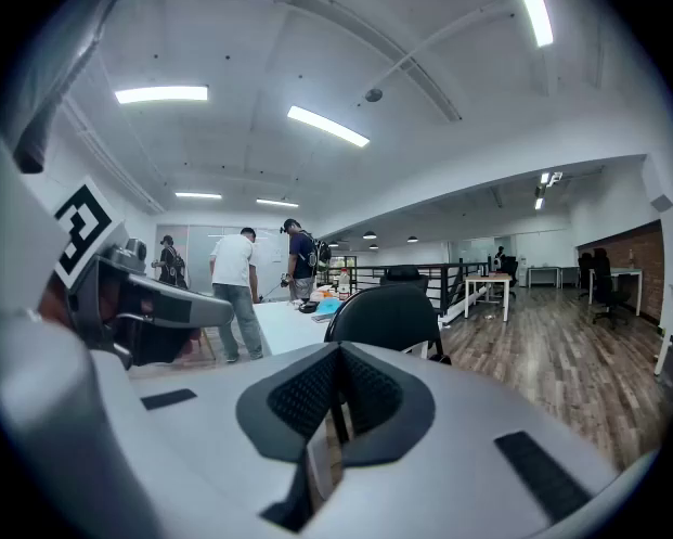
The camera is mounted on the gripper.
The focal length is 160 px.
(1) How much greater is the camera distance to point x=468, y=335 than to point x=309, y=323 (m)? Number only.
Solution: 1.14
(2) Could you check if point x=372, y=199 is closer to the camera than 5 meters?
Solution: yes
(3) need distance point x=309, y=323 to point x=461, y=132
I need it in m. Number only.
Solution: 3.58
